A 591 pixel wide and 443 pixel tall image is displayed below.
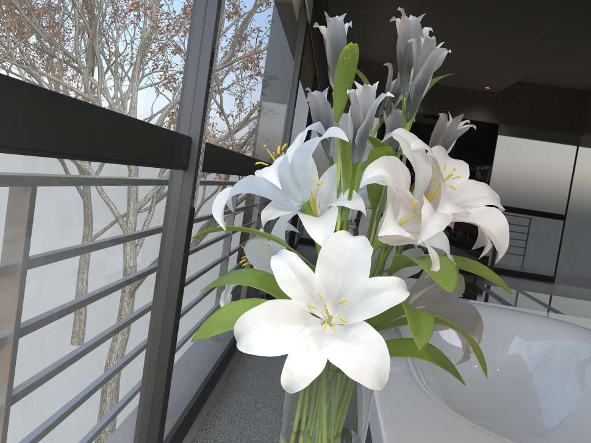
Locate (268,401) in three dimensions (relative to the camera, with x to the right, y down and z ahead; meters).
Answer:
(-0.12, 0.81, 2.46)

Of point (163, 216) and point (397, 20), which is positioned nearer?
point (397, 20)

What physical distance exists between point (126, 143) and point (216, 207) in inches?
16.2

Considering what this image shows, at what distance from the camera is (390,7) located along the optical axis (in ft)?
13.1

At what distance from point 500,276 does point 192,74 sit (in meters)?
2.66

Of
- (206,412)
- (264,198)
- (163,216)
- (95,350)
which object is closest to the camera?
(95,350)

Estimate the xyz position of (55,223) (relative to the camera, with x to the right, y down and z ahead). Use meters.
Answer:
(-0.81, 0.00, 1.84)

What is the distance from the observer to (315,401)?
0.81m

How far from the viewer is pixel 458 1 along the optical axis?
396 centimetres

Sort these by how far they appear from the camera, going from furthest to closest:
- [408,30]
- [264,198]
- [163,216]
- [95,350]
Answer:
[264,198] > [163,216] > [95,350] > [408,30]

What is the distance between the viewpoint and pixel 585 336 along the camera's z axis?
2566mm

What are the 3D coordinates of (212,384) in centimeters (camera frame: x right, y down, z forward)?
(-37, 74, 246)

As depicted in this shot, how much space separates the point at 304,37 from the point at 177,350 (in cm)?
245

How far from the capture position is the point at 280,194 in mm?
739

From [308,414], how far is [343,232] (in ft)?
0.96

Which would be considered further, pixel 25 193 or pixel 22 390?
pixel 25 193

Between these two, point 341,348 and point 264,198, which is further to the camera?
point 264,198

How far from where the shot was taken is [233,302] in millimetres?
735

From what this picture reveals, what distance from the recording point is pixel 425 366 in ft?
8.57

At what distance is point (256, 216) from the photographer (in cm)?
478

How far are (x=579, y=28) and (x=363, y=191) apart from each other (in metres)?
3.78

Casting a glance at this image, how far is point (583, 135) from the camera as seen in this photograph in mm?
3965

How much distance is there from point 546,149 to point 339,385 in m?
3.74
